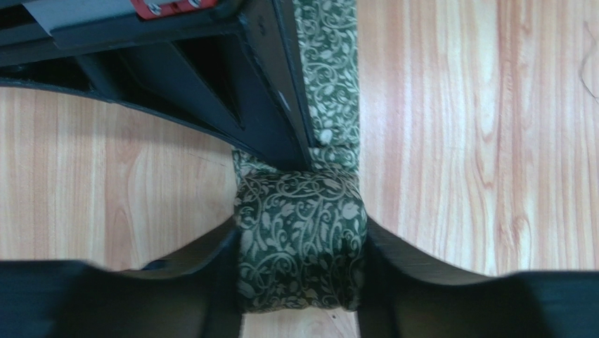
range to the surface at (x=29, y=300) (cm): 3.2
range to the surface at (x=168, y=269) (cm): 7.0
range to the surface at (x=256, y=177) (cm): 13.3
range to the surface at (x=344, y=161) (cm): 14.8
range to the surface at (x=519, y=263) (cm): 15.8
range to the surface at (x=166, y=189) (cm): 15.5
